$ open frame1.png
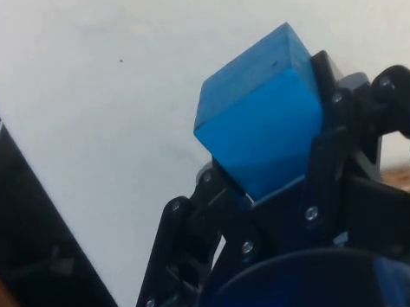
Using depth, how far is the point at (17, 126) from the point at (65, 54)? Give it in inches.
roughly 4.6 inches
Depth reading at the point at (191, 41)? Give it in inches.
I'd estimate 20.5 inches.
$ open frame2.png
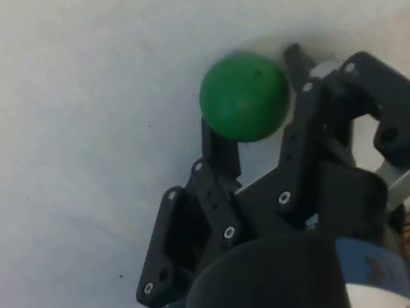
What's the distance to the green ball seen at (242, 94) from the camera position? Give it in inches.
Somewhere near 8.6 inches.
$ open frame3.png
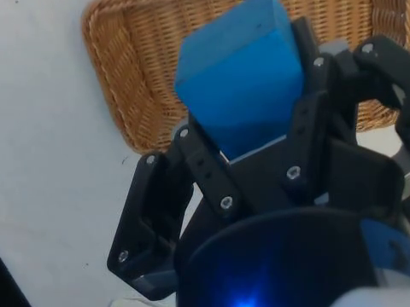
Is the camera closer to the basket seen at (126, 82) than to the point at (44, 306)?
Yep
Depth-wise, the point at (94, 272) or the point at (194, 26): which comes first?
The nearer one is the point at (194, 26).
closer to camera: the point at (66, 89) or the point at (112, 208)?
The point at (66, 89) is closer.
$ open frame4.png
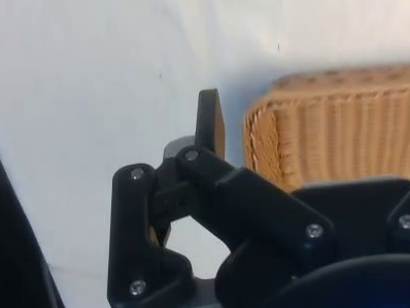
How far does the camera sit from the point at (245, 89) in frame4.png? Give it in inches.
The camera is 23.6 inches from the point at (245, 89) in frame4.png.
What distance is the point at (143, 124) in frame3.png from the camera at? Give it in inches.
About 21.9 inches from the camera.
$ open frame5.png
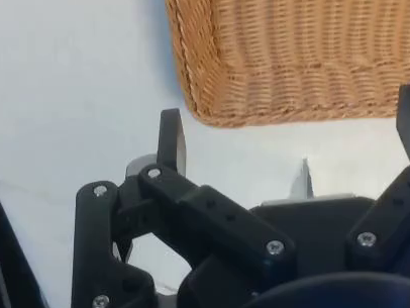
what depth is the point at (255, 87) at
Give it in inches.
Its depth is about 24.0 inches.
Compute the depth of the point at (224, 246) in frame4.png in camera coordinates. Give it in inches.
I'd say 29.0 inches.
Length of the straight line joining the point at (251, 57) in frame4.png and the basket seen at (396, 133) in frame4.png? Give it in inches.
6.5 inches
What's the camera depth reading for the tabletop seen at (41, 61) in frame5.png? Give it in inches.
Depth: 24.6 inches.
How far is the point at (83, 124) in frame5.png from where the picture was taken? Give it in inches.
I'd say 26.6 inches.
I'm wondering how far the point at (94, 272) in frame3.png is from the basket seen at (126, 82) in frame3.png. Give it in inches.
My estimate is 14.4 inches.
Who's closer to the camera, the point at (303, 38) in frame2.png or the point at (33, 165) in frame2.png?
The point at (303, 38) in frame2.png, by the look of it.
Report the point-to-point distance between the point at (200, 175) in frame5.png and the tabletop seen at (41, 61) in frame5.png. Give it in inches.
Estimated: 8.5 inches.
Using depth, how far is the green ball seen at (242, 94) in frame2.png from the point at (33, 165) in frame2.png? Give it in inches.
Roughly 6.4 inches in a straight line.
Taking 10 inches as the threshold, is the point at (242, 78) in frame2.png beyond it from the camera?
Nope
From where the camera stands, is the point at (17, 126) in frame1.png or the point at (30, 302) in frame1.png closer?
Pretty sure it's the point at (17, 126) in frame1.png.
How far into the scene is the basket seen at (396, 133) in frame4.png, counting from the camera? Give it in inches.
Its depth is about 24.0 inches.
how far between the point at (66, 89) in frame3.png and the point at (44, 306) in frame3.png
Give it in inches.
Estimated: 16.5 inches.
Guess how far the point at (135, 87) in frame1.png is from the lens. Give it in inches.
It's about 22.0 inches away.
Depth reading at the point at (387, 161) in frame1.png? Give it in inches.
I'd estimate 21.8 inches.
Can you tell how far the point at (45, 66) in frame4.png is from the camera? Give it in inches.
Looks like 23.3 inches.
